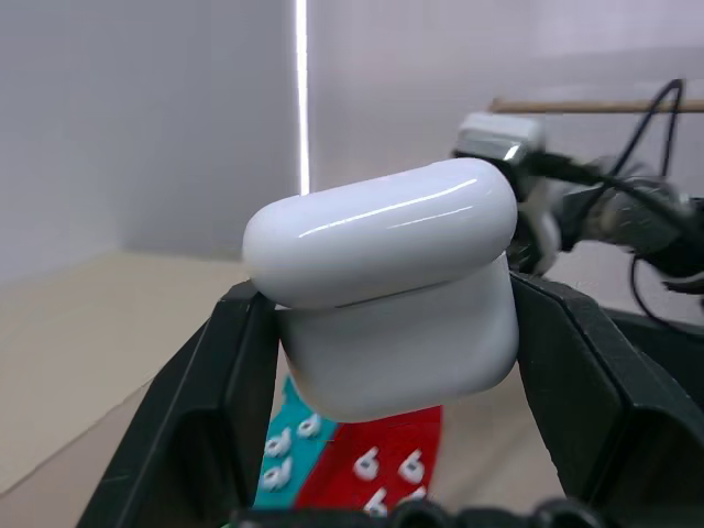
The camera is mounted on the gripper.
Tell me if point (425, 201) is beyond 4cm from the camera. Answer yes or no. yes
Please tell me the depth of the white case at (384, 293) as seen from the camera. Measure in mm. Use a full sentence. The range from the camera to the white case at (384, 293) is 81mm.
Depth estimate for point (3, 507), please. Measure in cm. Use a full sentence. The depth of point (3, 507) is 28.6cm.
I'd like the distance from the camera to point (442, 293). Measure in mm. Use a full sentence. The estimated depth of point (442, 293) from the camera is 85mm.
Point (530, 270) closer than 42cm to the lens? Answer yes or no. yes
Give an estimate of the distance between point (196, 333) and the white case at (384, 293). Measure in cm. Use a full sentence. The distance separating point (196, 333) and the white case at (384, 293) is roughly 3.4cm.
